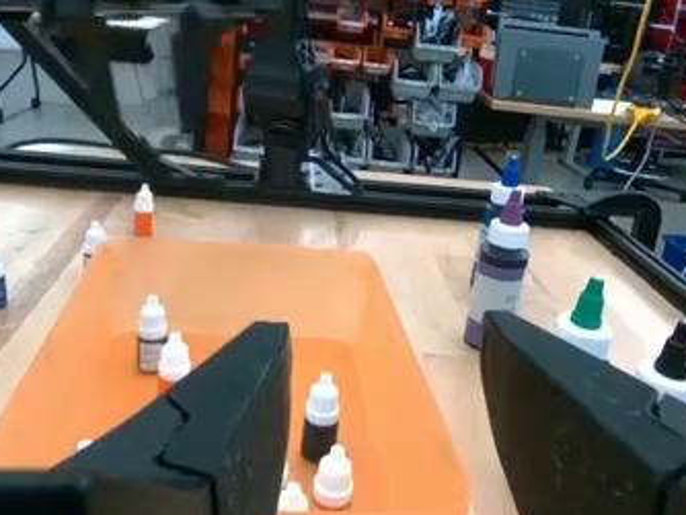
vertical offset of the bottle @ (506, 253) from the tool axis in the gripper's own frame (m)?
down by 0.130 m
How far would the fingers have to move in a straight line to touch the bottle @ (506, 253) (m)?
0.379 m
